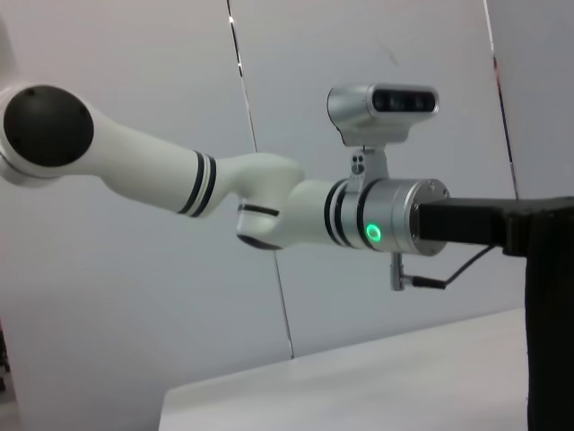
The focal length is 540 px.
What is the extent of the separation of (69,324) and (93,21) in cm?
42.7

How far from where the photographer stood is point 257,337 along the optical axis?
31.51 inches

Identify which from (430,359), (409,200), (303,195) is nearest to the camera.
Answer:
(409,200)

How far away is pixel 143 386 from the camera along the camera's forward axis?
0.774 m

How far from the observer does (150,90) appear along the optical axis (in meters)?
0.790

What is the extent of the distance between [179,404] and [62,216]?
0.302 m

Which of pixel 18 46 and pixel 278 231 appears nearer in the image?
pixel 278 231

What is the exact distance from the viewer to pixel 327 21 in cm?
82.7

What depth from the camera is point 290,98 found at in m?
0.821

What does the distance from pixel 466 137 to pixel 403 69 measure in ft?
0.481

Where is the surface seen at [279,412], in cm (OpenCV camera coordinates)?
(-1.6, 22.4, 62.6)

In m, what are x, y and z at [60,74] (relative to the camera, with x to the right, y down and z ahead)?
(-0.327, -0.199, 0.771)

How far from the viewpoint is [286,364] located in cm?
79.5

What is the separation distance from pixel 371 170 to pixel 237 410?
0.365 metres

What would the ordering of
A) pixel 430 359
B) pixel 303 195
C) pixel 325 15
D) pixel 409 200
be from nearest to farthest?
pixel 409 200 → pixel 303 195 → pixel 430 359 → pixel 325 15

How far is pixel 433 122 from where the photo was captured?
2.794 ft

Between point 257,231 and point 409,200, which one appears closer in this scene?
point 409,200

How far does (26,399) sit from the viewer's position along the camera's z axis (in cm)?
74.7

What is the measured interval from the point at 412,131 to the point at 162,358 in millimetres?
504

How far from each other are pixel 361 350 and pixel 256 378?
159mm

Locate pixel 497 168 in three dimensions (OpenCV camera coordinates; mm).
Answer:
(323, -77, 865)

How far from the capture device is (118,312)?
2.523ft
